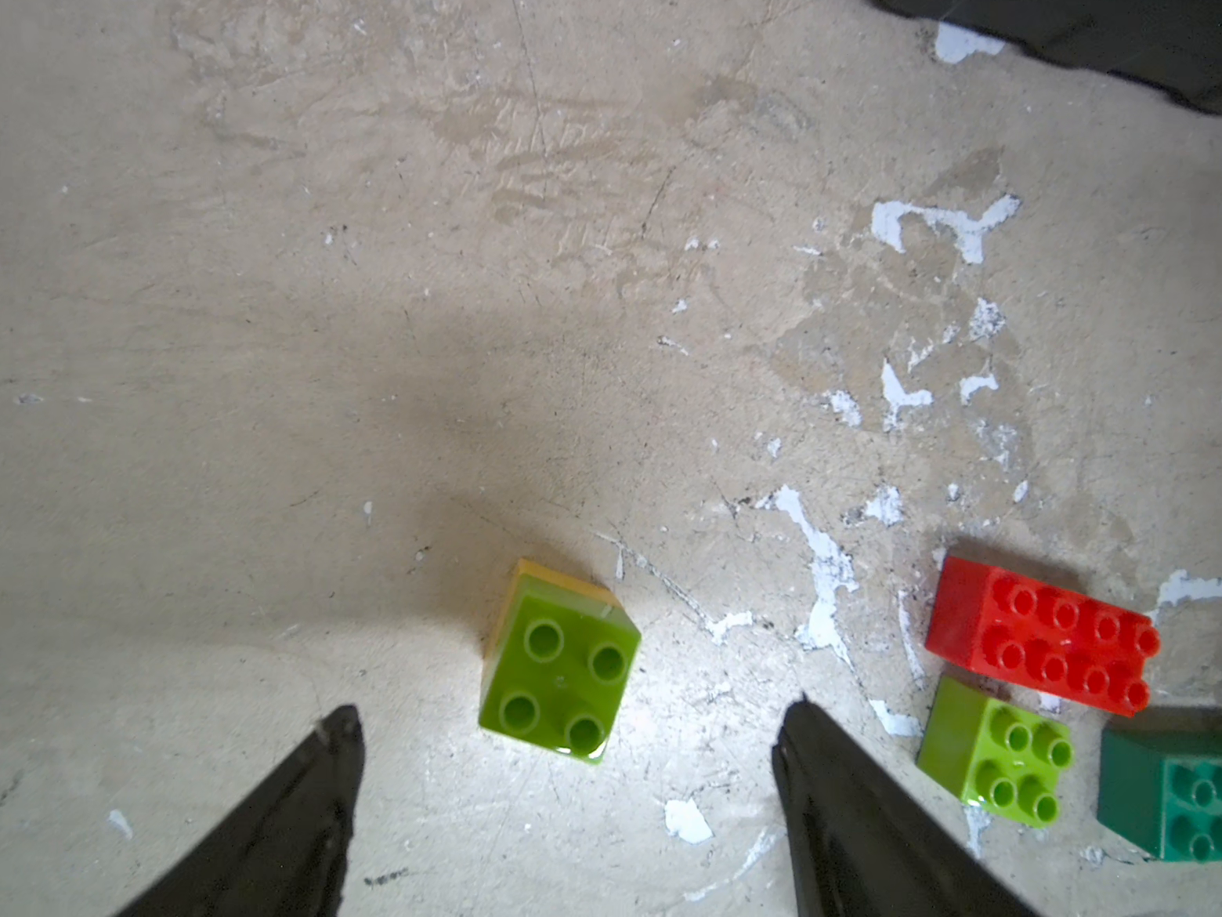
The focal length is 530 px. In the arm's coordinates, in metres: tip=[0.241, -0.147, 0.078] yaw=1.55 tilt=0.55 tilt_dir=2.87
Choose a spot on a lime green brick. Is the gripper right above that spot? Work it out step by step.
Lime green brick: pixel (999, 755)
Where the gripper would land: (564, 670)
Offset right in the picture: about 0.138 m
Offset up in the picture: about -0.038 m
Picture right, in the arm's axes = (cos(yaw), sin(yaw)) = (cos(1.55), sin(1.55)) = (0.021, 1.000)
Picture up, in the arm's axes = (-sin(yaw), cos(yaw)) = (-1.000, 0.021)
Move = offset right * picture right + offset up * picture up = 0.138 * (0.021, 1.000) + (-0.038) * (-1.000, 0.021) = (0.041, 0.137) m
Goal = tip + move = (0.241, -0.147) + (0.041, 0.137) = (0.282, -0.010) m
Distance to move = sqrt(0.041^2 + 0.137^2) = 0.143 m
Lined up (within 0.02 m)? 0.143 >= 0.02, so no
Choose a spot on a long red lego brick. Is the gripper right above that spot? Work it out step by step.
Long red lego brick: pixel (1020, 631)
Where the gripper would land: (564, 670)
Offset right in the picture: about 0.147 m
Offset up in the picture: about -0.002 m
Picture right, in the arm's axes = (cos(yaw), sin(yaw)) = (cos(1.55), sin(1.55)) = (0.021, 1.000)
Picture up, in the arm's axes = (-sin(yaw), cos(yaw)) = (-1.000, 0.021)
Move = offset right * picture right + offset up * picture up = 0.147 * (0.021, 1.000) + (-0.002) * (-1.000, 0.021) = (0.005, 0.147) m
Goal = tip + move = (0.241, -0.147) + (0.005, 0.147) = (0.246, 0.000) m
Distance to move = sqrt(0.005^2 + 0.147^2) = 0.147 m
Lined up (within 0.02 m)? 0.147 >= 0.02, so no
